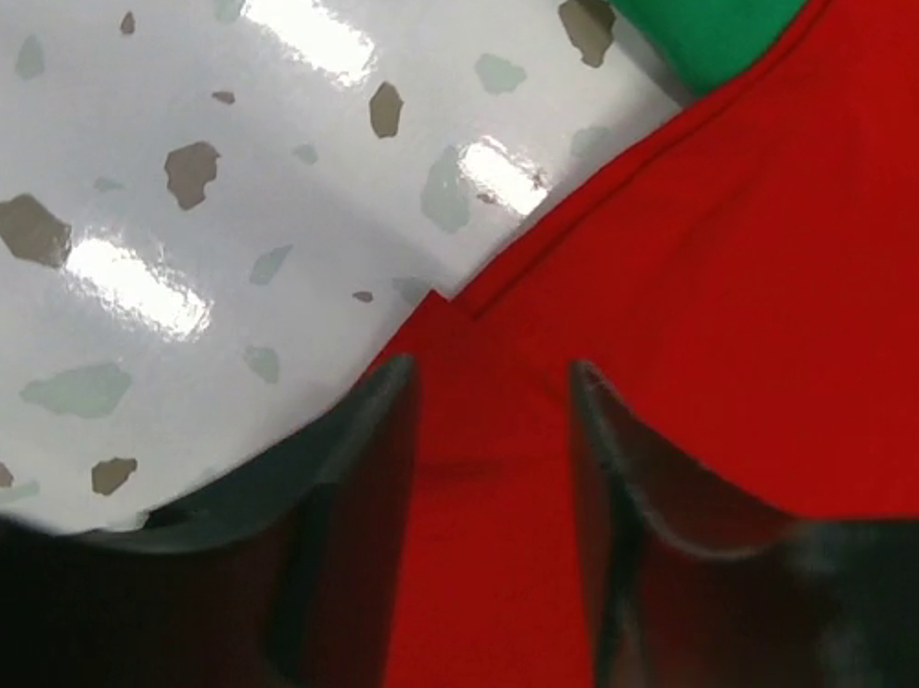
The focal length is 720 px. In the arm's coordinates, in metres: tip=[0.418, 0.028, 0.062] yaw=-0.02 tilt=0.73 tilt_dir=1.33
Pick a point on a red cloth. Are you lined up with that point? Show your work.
Red cloth: at (837, 279)
Where the gripper would land, going straight down: (463, 322)
Error right in the picture ≈ 0.114 m
Error up in the picture ≈ 0.008 m
Picture right, in the arm's axes = (cos(yaw), sin(yaw)) = (cos(-0.02), sin(-0.02)) = (1.000, -0.020)
Picture up, in the arm's axes = (-sin(yaw), cos(yaw)) = (0.020, 1.000)
Move = error right · picture right + error up · picture up = 0.114 · (1.000, -0.020) + 0.008 · (0.020, 1.000) = (0.114, 0.006) m
Goal = tip + move = (0.418, 0.028) + (0.114, 0.006) = (0.532, 0.034) m
Length of the move = √(0.114² + 0.006²) = 0.114 m
Lined up (within 0.02 m)? 0.114 ≥ 0.02, so no
